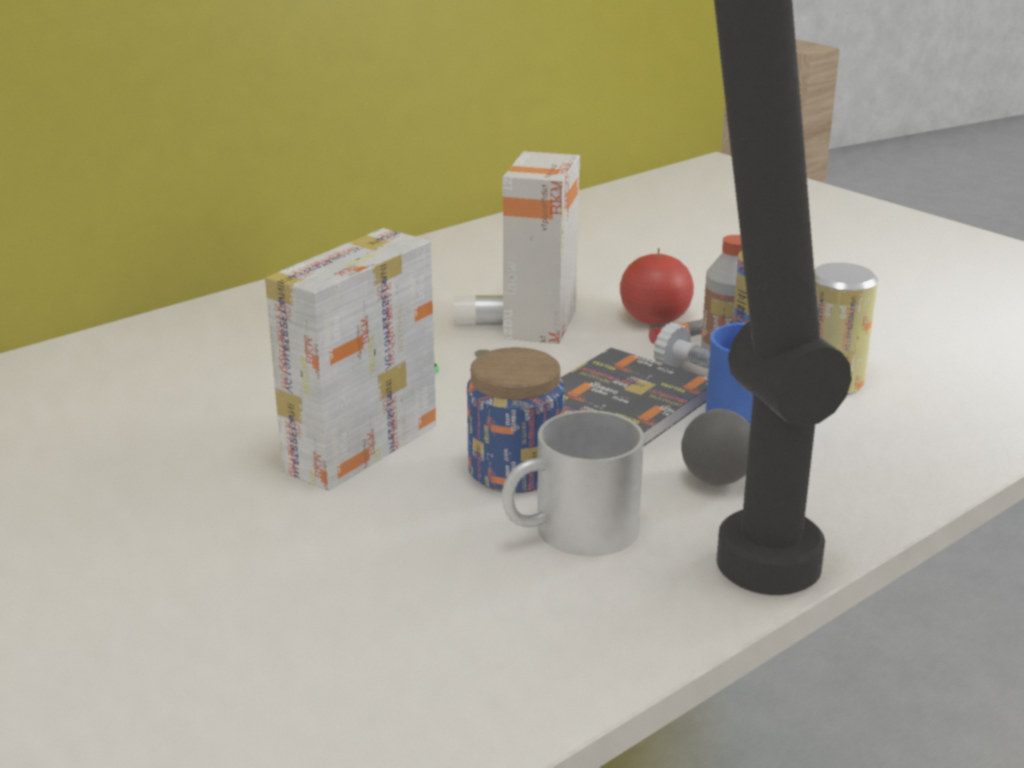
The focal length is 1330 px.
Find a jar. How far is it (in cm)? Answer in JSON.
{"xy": [509, 412], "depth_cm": 113.4}
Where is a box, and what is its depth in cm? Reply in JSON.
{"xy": [352, 355], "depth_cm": 115.6}
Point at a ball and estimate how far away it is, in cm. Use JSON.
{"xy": [716, 447], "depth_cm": 114.9}
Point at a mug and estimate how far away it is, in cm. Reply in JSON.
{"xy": [584, 488], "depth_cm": 106.0}
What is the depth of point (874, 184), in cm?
435.4
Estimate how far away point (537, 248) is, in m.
1.413
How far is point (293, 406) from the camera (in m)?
1.164
